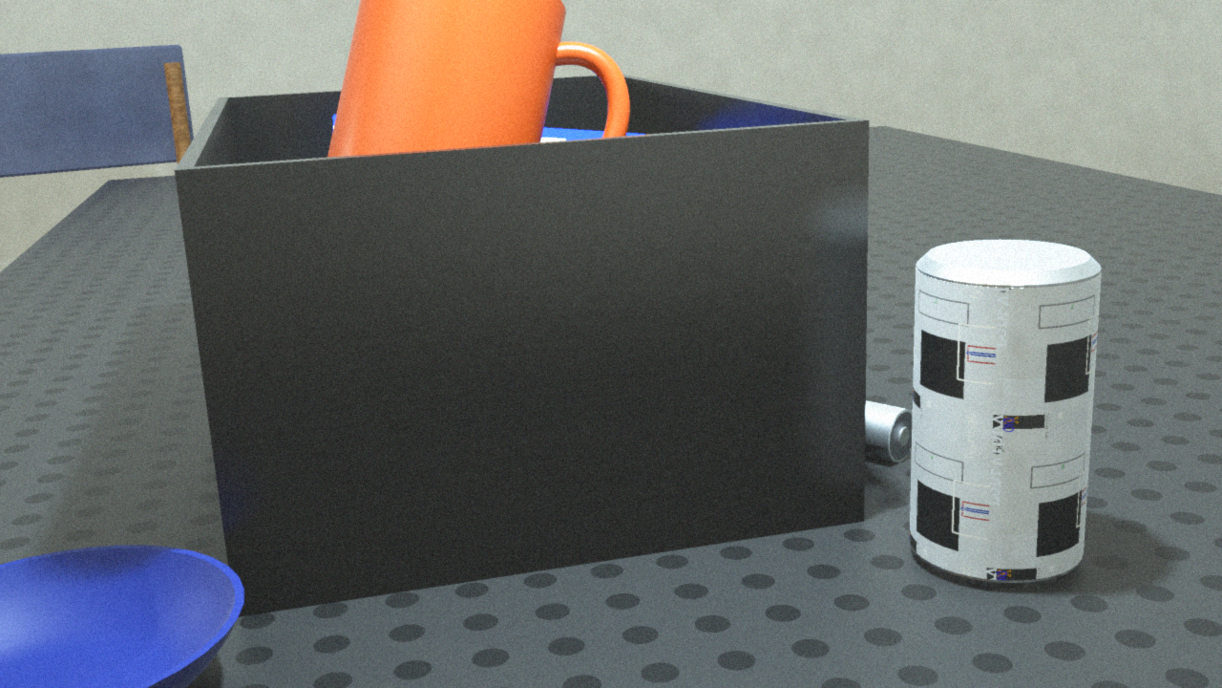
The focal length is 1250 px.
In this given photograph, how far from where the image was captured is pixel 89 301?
3.338ft

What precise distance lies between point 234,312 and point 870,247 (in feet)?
2.44

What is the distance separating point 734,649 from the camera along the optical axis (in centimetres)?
43.7

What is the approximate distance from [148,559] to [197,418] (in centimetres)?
25.5

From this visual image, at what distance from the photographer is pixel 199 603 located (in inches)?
17.72

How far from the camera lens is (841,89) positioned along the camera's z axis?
410.2cm

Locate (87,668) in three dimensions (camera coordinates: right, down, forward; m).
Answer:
(-0.182, 0.113, 0.435)

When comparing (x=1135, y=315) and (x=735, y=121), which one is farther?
(x=1135, y=315)

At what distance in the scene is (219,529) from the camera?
1.829ft

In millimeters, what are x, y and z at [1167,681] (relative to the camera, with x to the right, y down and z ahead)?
(180, 109, 405)

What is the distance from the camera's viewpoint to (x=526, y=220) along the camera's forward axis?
1.529 feet

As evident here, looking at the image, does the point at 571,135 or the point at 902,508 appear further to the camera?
the point at 571,135

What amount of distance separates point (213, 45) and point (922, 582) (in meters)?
3.14

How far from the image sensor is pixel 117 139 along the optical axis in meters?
2.18

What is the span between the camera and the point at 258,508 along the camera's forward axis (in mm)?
468

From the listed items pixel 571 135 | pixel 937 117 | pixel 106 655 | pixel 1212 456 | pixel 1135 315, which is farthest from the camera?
pixel 937 117

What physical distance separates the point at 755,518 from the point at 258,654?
0.671 ft
